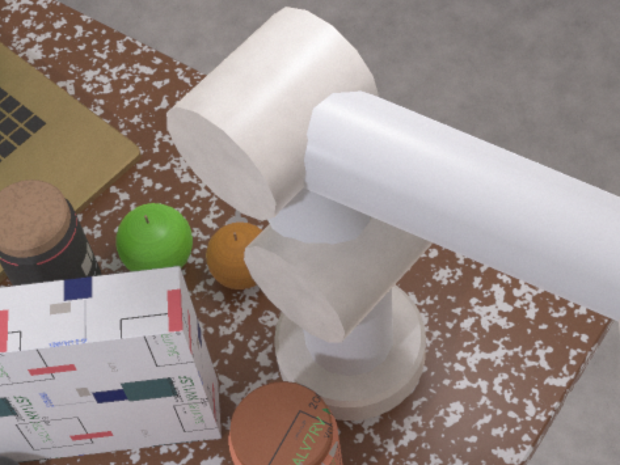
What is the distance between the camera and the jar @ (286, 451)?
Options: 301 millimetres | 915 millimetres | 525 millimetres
915 millimetres
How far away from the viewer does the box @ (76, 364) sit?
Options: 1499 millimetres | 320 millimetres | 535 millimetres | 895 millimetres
895 millimetres
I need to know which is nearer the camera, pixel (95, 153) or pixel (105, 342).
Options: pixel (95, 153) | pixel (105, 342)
pixel (105, 342)
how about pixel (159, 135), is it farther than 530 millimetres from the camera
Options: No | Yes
Yes
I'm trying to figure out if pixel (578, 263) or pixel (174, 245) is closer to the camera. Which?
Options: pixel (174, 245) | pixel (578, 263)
pixel (578, 263)
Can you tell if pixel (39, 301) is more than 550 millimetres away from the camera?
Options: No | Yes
Yes
